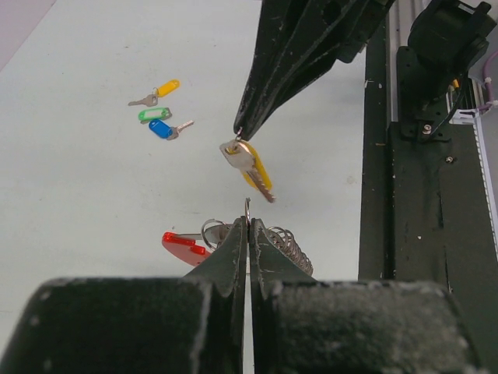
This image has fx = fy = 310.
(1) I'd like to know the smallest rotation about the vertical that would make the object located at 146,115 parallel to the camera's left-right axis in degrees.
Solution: 5 degrees
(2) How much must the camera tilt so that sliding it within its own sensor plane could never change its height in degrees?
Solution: 29 degrees
